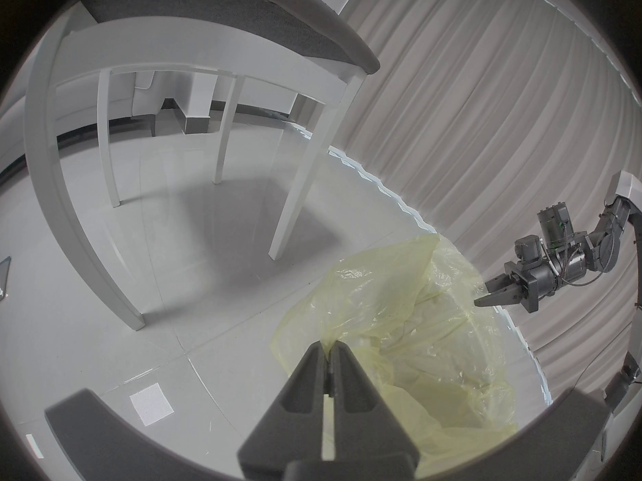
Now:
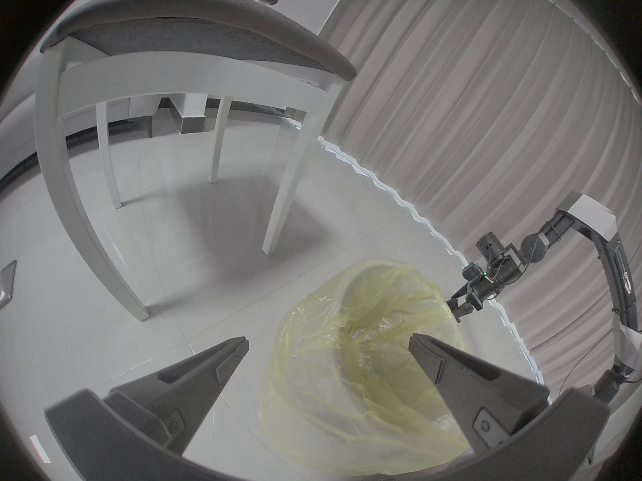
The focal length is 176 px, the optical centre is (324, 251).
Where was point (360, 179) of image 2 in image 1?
[366, 184]
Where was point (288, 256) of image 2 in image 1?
[295, 261]
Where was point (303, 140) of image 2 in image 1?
[320, 136]
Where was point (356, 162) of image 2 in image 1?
[362, 167]
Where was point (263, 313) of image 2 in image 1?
[270, 324]
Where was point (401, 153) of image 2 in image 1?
[406, 159]
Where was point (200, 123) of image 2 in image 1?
[204, 124]
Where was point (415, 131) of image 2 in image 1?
[420, 136]
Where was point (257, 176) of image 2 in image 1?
[262, 179]
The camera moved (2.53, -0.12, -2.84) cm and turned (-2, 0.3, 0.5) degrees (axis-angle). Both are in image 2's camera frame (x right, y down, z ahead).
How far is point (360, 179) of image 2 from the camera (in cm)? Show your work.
Match in image 1: (366, 184)
Lens distortion: small
With the camera's turn undone = (366, 184) rotated by (2, -0.3, -0.5) degrees = (365, 177)
Disparity in x = 365 - 360 = 5 px, too small to triangulate
Estimated depth ≈ 126.1 cm
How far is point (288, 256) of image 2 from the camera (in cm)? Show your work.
Match in image 1: (295, 261)
Lens distortion: small
With the camera's turn undone = (295, 261) rotated by (2, -0.3, -0.5) degrees = (294, 255)
Disparity in x = 294 - 288 = 6 px, too small to triangulate
Estimated depth ≈ 49.6 cm
